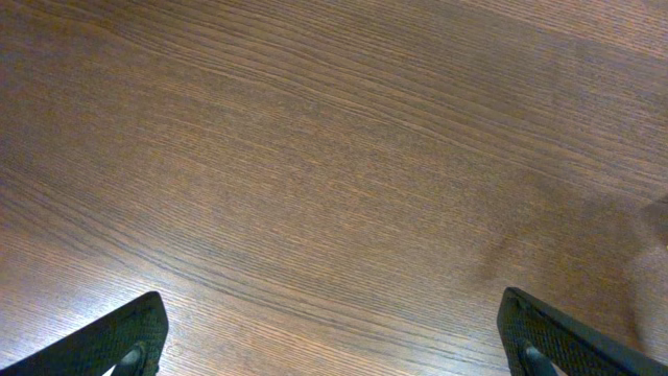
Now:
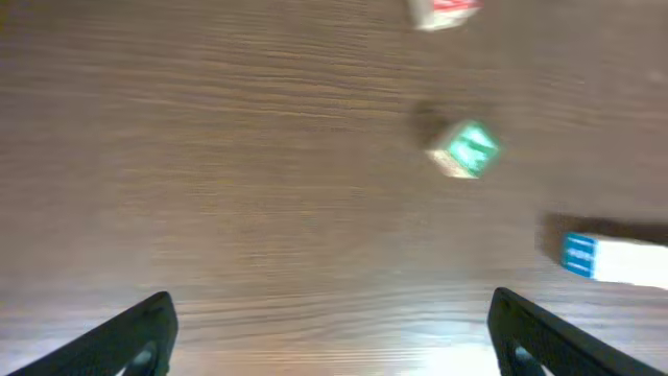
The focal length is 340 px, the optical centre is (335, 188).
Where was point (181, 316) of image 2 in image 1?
[375, 326]
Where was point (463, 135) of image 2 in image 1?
out of view
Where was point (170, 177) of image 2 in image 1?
[406, 197]
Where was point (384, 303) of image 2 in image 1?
out of view
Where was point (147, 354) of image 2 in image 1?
on the gripper
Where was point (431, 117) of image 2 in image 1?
out of view
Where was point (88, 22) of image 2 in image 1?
[378, 43]
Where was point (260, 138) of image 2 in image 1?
[498, 185]
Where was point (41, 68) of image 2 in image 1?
[328, 73]
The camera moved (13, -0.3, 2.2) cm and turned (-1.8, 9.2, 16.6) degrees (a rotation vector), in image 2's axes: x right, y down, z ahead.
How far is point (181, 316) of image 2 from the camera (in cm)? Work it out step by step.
Match in image 1: (375, 326)
Lens distortion: small
Without the rotation = (375, 326) rotated by (1.8, -9.2, -16.6) degrees = (356, 303)
Disparity in x = 356 - 181 = 175 px
Pixels from centre = 356 - 335 = 21 px
Depth = (focal length × move right - pixels from centre × move ahead) / disparity = (340 × 13 - 21 × 2.2) / 175 = (4420 - 46.2) / 175 = 4373.8 / 175 = 25.0 cm
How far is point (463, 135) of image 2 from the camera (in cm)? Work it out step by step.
Match in image 1: out of view, so can't triangulate
Estimated depth ≈ 23.4 cm
